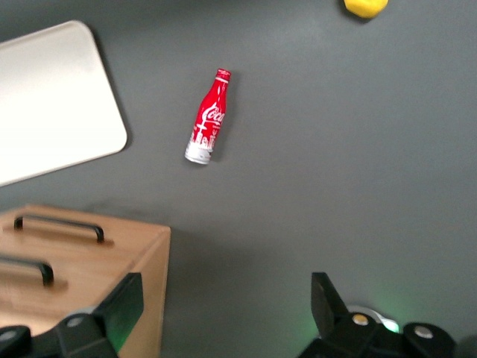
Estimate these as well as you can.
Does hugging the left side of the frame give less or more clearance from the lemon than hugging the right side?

More.

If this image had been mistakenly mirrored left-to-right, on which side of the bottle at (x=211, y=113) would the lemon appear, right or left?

Left.

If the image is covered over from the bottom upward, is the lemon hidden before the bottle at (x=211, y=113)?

No.

